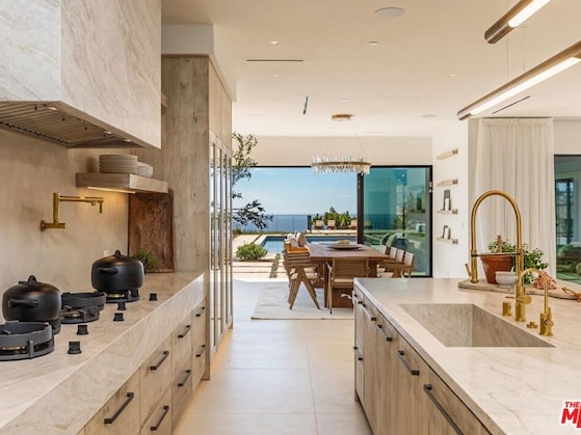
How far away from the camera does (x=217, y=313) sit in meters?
5.12

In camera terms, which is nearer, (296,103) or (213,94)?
(213,94)

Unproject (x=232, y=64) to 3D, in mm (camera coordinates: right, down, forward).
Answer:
(-609, -1597, 5631)

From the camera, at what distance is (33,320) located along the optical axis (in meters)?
2.00

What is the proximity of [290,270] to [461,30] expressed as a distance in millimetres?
4584

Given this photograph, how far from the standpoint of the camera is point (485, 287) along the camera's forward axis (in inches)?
129

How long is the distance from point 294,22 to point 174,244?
211 cm

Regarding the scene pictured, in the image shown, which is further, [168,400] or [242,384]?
[242,384]

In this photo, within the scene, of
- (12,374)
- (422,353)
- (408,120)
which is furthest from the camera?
(408,120)

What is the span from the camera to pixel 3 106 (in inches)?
72.9

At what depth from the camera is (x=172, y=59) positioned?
15.0 ft

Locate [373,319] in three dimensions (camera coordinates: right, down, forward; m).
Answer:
(0.47, 0.57, 3.04)

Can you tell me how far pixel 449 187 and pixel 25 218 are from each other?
28.7ft

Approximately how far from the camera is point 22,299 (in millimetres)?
1986

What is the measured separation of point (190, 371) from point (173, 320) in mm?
716

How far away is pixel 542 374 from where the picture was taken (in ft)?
5.30

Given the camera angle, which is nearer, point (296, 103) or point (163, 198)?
point (163, 198)

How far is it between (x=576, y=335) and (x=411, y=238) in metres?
9.47

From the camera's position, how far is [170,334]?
3.07 metres

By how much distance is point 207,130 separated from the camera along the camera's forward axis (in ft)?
15.0

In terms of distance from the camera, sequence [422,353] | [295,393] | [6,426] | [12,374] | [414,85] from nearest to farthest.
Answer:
[6,426] → [12,374] → [422,353] → [295,393] → [414,85]

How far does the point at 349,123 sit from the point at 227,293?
477 cm

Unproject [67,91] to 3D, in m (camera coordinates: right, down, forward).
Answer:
(-0.75, -0.42, 1.80)
